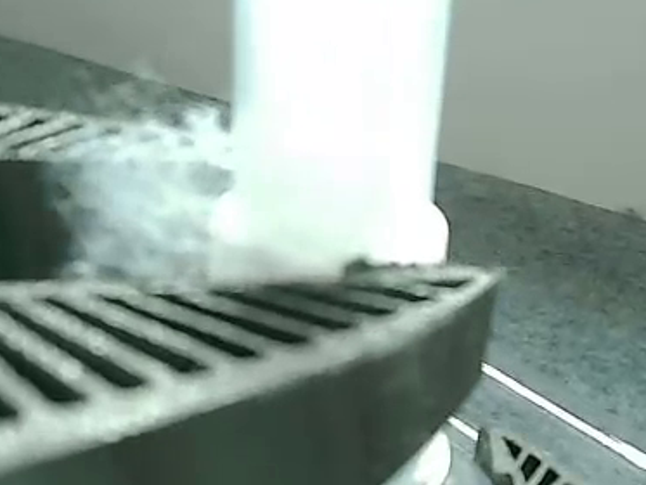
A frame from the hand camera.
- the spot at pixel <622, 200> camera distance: 44.7 centimeters
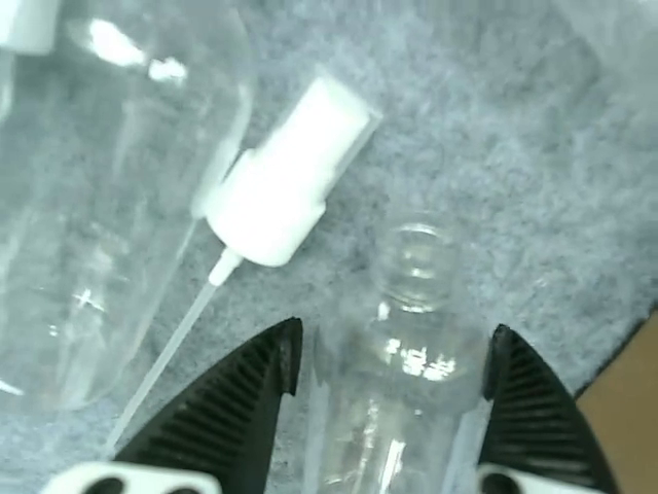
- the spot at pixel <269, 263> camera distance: 10.3 centimeters
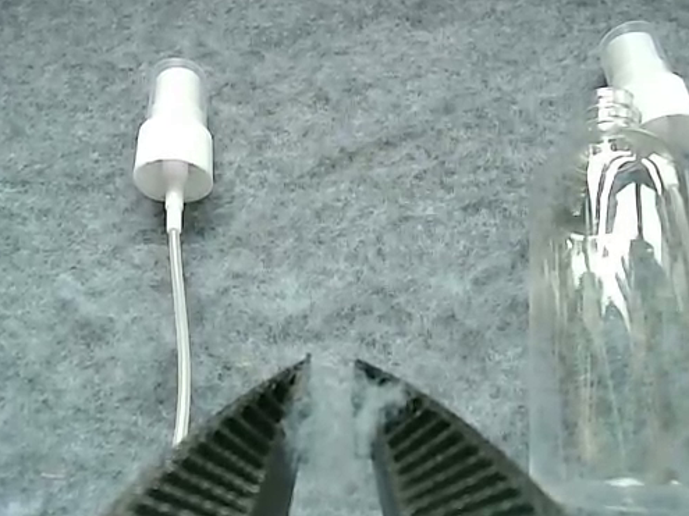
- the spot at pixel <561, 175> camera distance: 19.8 centimeters
